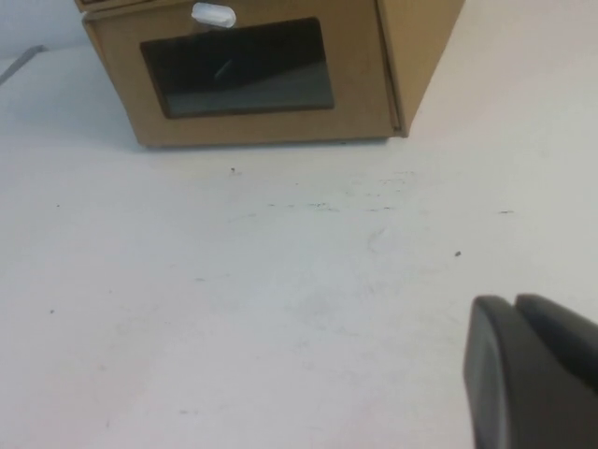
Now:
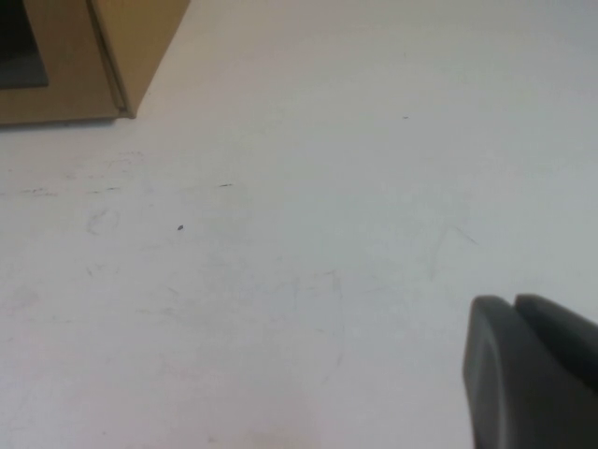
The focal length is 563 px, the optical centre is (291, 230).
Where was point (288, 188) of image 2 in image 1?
[577, 219]
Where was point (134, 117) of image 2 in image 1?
[406, 136]
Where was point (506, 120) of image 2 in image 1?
out of view
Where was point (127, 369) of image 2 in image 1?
[411, 391]
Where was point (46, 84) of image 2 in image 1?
[332, 106]
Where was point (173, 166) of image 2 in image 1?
[447, 188]
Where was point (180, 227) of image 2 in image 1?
[458, 253]
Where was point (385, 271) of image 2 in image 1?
out of view
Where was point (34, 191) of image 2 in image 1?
[318, 205]
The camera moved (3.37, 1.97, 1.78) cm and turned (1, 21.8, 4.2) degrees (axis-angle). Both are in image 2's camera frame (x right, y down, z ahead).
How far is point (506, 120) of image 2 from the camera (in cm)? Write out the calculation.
In image 1: out of view, so can't triangulate
Depth by eye ≈ 40.3 cm
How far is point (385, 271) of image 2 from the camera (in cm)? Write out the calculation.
In image 1: out of view, so can't triangulate
Depth by eye ≈ 30.3 cm
